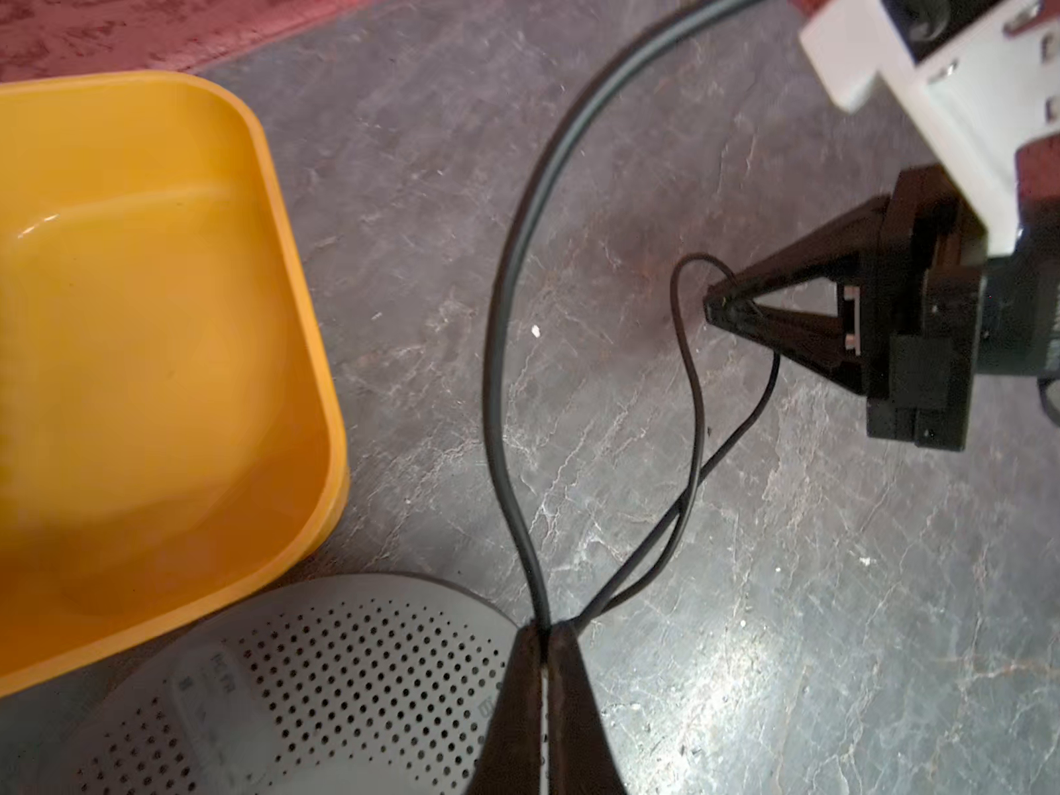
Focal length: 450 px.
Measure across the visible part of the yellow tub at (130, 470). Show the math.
Physical span ≈ 24.4 cm
Opposite edges: (130, 73), (130, 645)
Span in pixels = 645 - 73 = 572 px
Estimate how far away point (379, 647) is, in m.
0.164
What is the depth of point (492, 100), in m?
0.345
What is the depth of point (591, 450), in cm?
27.1
